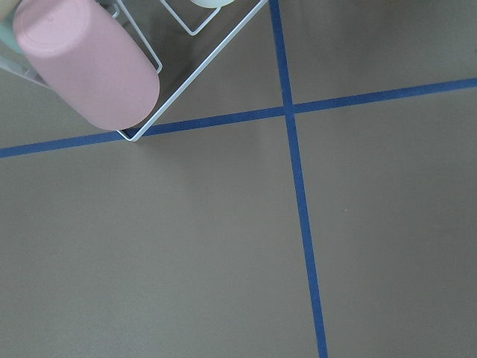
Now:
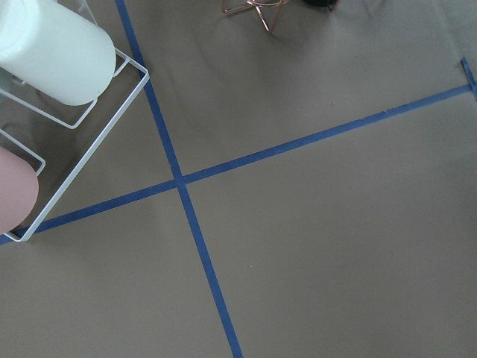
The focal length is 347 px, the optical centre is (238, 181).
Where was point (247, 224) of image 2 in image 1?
[350, 167]
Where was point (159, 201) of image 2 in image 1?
[264, 126]
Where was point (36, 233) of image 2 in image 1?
[144, 136]
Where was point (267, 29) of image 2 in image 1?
out of view
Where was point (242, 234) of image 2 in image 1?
[343, 176]
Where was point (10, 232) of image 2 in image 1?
[122, 130]
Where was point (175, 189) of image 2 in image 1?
[283, 116]
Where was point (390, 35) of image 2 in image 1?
out of view
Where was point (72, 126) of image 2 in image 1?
[192, 32]
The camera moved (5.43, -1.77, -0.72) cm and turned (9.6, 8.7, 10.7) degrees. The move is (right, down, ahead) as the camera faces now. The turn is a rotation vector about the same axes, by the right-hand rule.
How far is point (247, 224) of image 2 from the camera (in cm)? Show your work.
In image 1: (350, 167)
Lens distortion: small
Corrected for the turn = (350, 167) rotated by (-9.6, -8.7, -10.7) degrees = (296, 209)
Disparity in x = 296 - 247 = 49 px
Pixels from centre = 296 - 238 = 58 px
Depth = (focal length * move right - pixels from centre * move ahead) / disparity = (347 * 5.43 - 58 * (-0.72)) / 49 = (1884.21 - (-41.76)) / 49 = 1925.97 / 49 = 39.3 cm
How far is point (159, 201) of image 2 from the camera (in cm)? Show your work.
In image 1: (264, 126)
Lens distortion: small
Corrected for the turn = (264, 126) rotated by (-9.6, -8.7, -10.7) degrees = (206, 185)
Disparity in x = 206 - 159 = 47 px
Pixels from centre = 206 - 238 = -32 px
Depth = (focal length * move right - pixels from centre * move ahead) / disparity = (347 * 5.43 - (-32) * (-0.72)) / 47 = (1884.21 - 23.04) / 47 = 1861.17 / 47 = 39.6 cm
